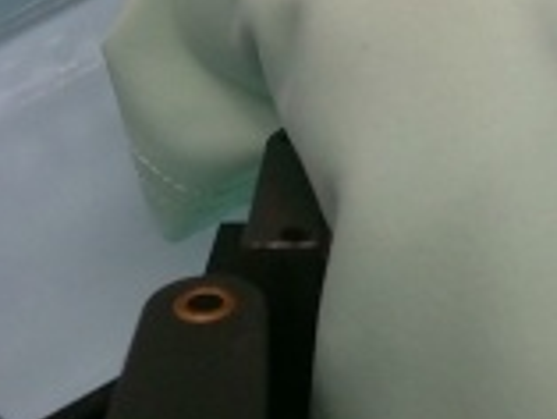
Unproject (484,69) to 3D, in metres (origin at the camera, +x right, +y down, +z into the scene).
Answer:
(0.020, -0.014, 0.073)

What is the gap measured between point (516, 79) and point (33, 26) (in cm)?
17.7

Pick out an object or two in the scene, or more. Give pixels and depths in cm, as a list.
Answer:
- cloth (466, 140): 7.2 cm

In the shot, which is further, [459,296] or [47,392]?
[47,392]

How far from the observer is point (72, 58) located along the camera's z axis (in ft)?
0.699

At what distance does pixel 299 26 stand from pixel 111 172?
0.402 feet

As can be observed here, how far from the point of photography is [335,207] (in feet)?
0.262

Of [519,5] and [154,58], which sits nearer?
[519,5]

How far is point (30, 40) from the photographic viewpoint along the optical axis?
216 mm

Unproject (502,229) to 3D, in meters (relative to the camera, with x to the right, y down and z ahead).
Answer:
(0.020, 0.002, 0.069)

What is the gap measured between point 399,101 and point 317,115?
0.010 metres

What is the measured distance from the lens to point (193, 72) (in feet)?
0.394

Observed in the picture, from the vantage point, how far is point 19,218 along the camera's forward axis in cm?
19.6

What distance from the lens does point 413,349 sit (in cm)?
7.1

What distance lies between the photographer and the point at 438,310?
0.230 ft

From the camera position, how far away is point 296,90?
0.086m
